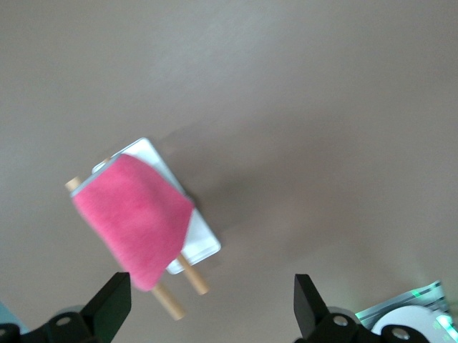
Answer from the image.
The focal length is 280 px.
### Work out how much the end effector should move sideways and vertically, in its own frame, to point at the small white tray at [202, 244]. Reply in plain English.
The in-plane displacement from the gripper axis to the small white tray at [202, 244] amounts to 42 mm to the left and 95 mm down.

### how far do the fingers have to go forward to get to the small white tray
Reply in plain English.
The axial distance from the jaws to the small white tray is 333 mm.

